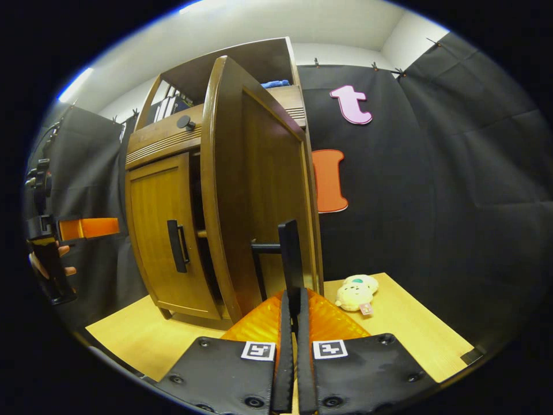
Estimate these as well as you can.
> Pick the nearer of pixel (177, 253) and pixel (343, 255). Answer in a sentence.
The nearer to the camera, of pixel (177, 253) and pixel (343, 255), is pixel (177, 253).
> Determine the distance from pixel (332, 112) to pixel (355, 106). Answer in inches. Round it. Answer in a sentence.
Measured in 3D, the distance from pixel (332, 112) to pixel (355, 106) is 6 inches.
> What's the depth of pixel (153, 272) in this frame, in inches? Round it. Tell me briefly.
Looking through the camera, pixel (153, 272) is about 18 inches away.
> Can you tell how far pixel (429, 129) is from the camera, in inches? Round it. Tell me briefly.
The distance between the lens and pixel (429, 129) is 26 inches.
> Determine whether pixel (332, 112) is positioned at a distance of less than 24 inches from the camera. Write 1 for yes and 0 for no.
0
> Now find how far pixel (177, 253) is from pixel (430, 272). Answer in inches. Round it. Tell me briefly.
The Euclidean distance from pixel (430, 272) to pixel (177, 253) measures 46 inches.
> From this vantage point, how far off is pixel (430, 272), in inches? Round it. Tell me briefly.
The depth at pixel (430, 272) is 27 inches.
